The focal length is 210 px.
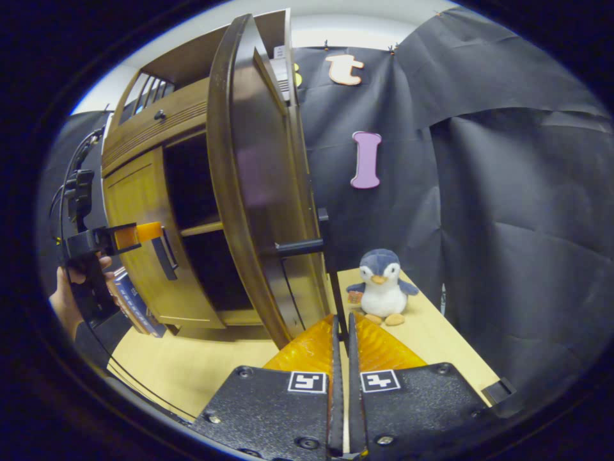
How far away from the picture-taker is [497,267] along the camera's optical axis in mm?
455

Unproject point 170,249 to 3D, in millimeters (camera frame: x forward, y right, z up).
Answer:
(375, -304, -43)

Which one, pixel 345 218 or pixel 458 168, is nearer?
pixel 458 168

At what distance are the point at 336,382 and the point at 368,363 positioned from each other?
0.020m

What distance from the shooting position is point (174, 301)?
1.405ft

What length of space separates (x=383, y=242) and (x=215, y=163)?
1014mm

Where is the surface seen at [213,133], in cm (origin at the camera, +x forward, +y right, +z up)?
(9.7, -5.6, 6.2)

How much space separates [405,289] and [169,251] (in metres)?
0.571

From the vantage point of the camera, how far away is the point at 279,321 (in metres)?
0.133

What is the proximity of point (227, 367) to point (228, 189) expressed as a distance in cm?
52.2

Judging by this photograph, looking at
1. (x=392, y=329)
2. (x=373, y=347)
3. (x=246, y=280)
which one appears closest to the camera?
(x=373, y=347)

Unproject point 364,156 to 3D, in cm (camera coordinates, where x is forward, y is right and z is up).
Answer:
(89.7, 26.4, 40.8)

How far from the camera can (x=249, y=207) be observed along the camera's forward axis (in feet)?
0.413

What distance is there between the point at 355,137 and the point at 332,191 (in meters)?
0.324

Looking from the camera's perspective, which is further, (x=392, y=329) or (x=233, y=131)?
(x=392, y=329)

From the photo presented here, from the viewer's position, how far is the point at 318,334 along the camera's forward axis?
10.6 centimetres

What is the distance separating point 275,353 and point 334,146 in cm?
95.4

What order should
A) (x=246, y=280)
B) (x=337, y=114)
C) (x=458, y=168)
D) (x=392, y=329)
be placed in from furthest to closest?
(x=337, y=114)
(x=458, y=168)
(x=392, y=329)
(x=246, y=280)

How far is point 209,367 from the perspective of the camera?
1.231 feet

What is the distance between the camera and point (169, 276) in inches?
14.23

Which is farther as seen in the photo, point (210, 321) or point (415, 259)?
point (415, 259)

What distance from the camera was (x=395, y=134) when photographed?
0.841 meters

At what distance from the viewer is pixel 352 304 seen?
56.8 cm
